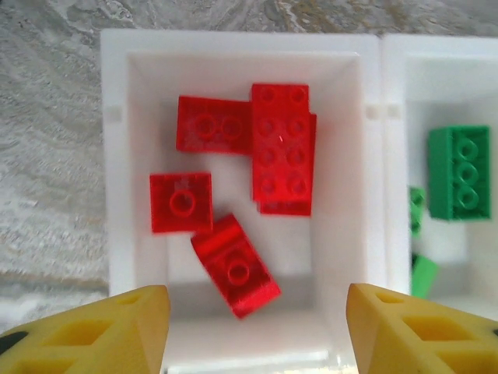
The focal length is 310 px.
According to the wrist camera, the green brick at [459, 148] sits relative to the claw's center line at 8 mm up.
The lateral move that lines the hand up with the green lego at [417, 194] is 100 mm to the right.
The red lego at [230, 260] is at a depth of 185 mm.
To center on the red lego at [230, 260], the arm must translate left.
